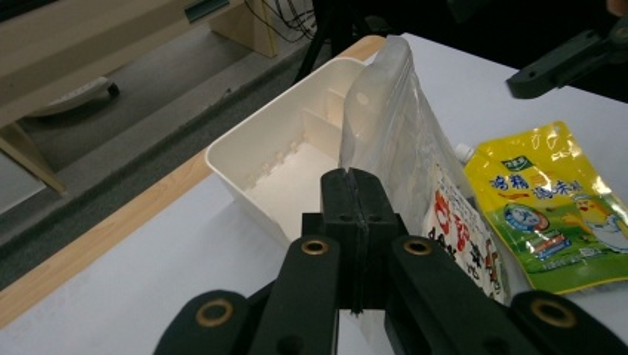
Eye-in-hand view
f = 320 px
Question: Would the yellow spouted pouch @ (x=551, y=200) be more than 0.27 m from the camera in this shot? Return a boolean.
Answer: True

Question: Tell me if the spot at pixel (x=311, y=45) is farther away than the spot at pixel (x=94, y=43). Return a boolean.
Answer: True

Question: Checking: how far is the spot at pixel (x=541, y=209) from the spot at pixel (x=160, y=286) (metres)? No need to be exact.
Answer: 0.42 m or so.

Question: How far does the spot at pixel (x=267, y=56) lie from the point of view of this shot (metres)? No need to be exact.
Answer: The depth is 1.71 m.

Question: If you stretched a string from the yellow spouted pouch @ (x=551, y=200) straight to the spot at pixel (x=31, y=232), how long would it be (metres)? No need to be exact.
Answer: Around 1.54 m.

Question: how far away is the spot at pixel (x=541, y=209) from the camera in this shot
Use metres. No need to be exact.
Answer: Somewhere near 0.34 m.

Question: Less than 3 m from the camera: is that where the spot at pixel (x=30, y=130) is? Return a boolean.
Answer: True

